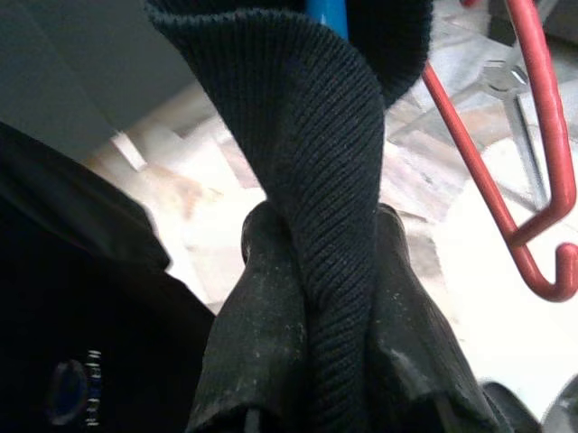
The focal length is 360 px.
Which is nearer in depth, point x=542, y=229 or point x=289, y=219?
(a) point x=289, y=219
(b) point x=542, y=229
(a) point x=289, y=219
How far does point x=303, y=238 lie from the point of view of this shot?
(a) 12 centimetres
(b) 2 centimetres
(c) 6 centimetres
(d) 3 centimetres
(c) 6 centimetres
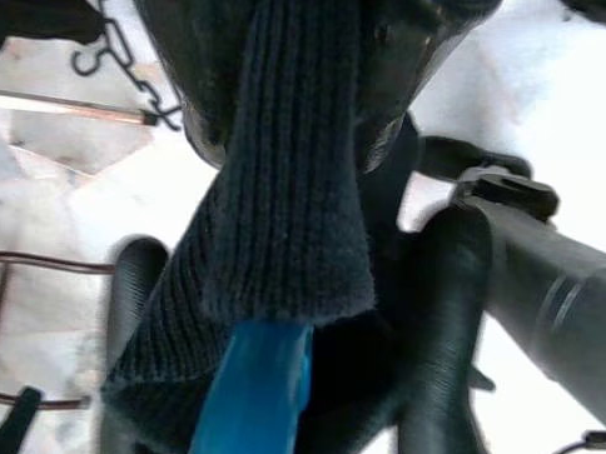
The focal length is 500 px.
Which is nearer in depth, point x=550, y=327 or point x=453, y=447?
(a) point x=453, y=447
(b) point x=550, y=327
(a) point x=453, y=447
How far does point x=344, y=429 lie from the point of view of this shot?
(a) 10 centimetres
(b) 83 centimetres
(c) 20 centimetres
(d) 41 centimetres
(a) 10 centimetres
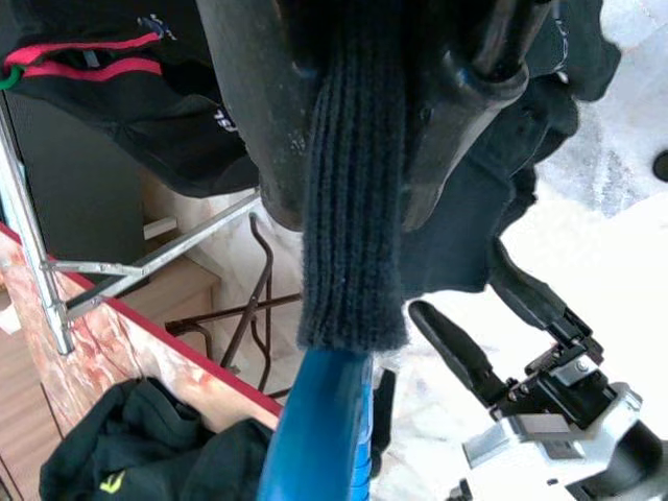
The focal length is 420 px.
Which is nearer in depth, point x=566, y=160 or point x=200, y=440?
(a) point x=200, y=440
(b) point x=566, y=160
(a) point x=200, y=440
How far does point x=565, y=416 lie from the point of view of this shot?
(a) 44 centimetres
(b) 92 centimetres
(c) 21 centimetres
(c) 21 centimetres
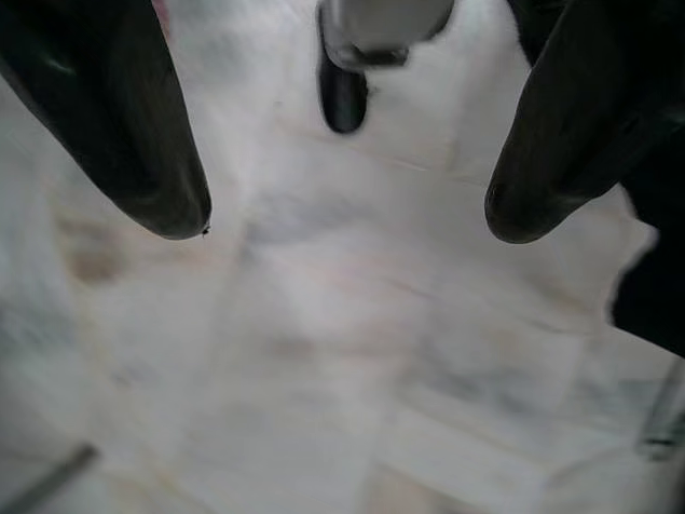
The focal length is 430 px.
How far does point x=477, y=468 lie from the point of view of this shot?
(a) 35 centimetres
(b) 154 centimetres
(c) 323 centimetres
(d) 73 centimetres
(d) 73 centimetres
